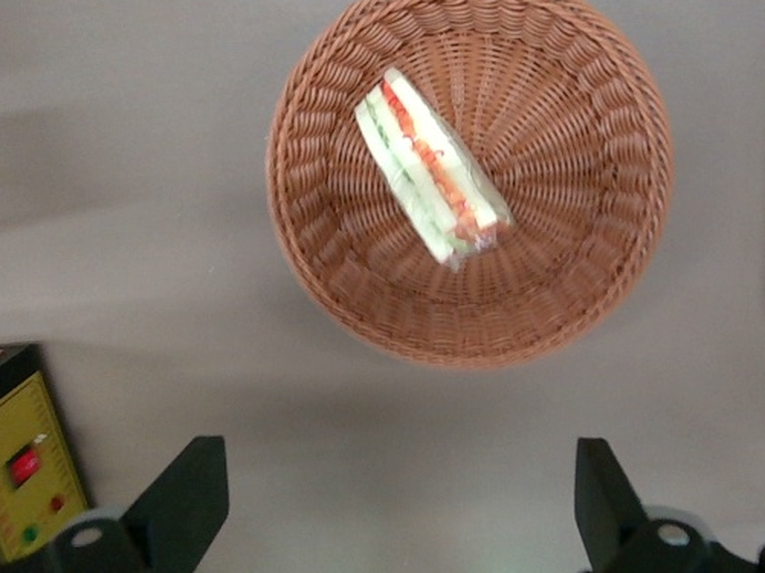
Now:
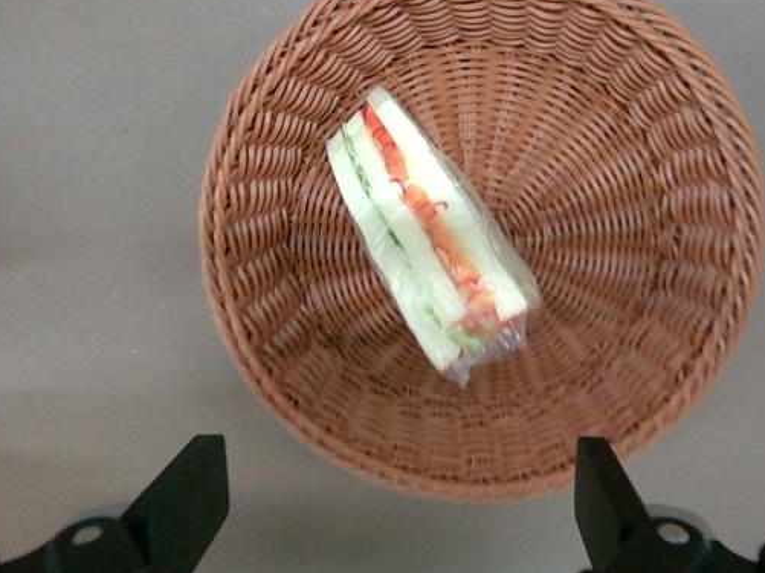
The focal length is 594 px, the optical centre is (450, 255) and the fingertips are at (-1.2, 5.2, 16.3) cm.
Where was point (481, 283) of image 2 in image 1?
[467, 204]
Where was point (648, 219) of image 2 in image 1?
[593, 160]
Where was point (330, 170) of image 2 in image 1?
[357, 128]
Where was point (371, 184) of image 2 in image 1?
[390, 139]
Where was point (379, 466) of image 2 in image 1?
[398, 345]
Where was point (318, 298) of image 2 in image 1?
[349, 225]
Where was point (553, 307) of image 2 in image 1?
[524, 228]
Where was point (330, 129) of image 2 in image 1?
[356, 97]
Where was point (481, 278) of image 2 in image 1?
[466, 201]
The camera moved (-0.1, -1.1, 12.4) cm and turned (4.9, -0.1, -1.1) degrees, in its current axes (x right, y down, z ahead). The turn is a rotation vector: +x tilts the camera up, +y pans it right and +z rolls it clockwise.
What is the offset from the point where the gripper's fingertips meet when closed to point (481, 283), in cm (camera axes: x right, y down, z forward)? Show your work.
Match in image 1: (467, 204)
Lens distortion: small
Without the rotation = (467, 204) rotated by (-4.9, 0.1, 1.1) degrees = (468, 255)
Disparity in y = 255 - 283 = -28 px
Pixels from centre = 255 - 255 = 0 px
Depth = (focal length · move down - pixels from centre · move ahead) / disparity = (594 · (-1.1) - 0 · 12.4) / (-28) = (-653.4 - 0) / (-28) = -653.4 / (-28) = 23.3 cm
Right of the camera = (x - centre x) · depth / focal length = (481 - 450) · 23.3 / 594 = 1.2 cm
Down from the camera = (y - centre y) · depth / focal length = (283 - 255) · 23.3 / 594 = 1.1 cm
Offset = (right, down, depth) - fingertips = (1.2, 1.1, 23.3) - (-1.2, 5.2, 16.3) = (2.4, -4.1, 7.0) cm
Is that point where the fingertips would close? no
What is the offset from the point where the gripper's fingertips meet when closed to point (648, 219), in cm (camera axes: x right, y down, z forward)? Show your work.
Match in image 1: (593, 160)
Lens distortion: small
Without the rotation = (593, 160) rotated by (-4.9, 0.1, 1.1) degrees = (594, 214)
Disparity in x = 594 - 648 = -54 px
Pixels from centre = 594 - 450 = 144 px
Depth = (focal length · move right - pixels from centre · move ahead) / disparity = (594 · (-0.1) - 144 · 12.4) / (-54) = (-59.4 - 1785.6) / (-54) = -1845 / (-54) = 34.2 cm
Right of the camera = (x - centre x) · depth / focal length = (648 - 450) · 34.2 / 594 = 11.4 cm
Down from the camera = (y - centre y) · depth / focal length = (219 - 255) · 34.2 / 594 = -2.1 cm
Offset = (right, down, depth) - fingertips = (11.4, -2.1, 34.2) - (-1.2, 5.2, 16.3) = (12.6, -7.3, 17.9) cm
Is that point where the fingertips would close? no
